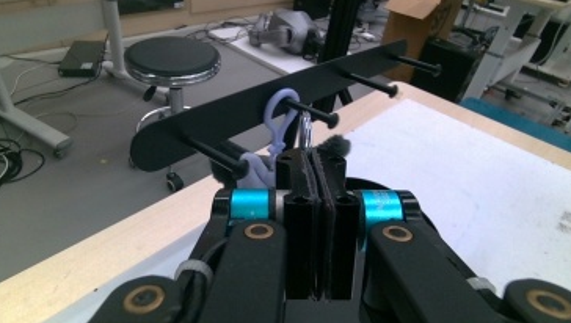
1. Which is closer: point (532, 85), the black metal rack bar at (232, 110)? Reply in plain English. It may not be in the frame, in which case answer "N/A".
For point (532, 85) versus the black metal rack bar at (232, 110), closer to the camera is the black metal rack bar at (232, 110).
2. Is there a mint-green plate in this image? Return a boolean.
false
